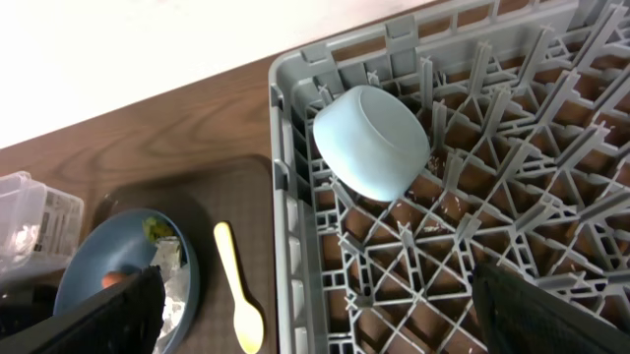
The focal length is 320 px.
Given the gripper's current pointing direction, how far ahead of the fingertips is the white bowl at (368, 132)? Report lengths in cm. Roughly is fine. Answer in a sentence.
Measured along the approach axis, the fingertips are short of the white bowl at (368, 132) by 20 centimeters.
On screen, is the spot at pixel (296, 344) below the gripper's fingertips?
Yes.
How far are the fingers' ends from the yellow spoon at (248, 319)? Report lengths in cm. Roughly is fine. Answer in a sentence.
From the fingertips, the distance to the yellow spoon at (248, 319) comes to 30 centimeters.
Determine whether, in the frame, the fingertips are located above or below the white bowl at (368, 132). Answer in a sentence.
In the frame, the fingertips are below the white bowl at (368, 132).
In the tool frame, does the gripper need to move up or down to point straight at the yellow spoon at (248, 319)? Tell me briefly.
It's down in the gripper's frame.
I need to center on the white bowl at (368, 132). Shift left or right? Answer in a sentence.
Measured against the claw, the white bowl at (368, 132) lies right.
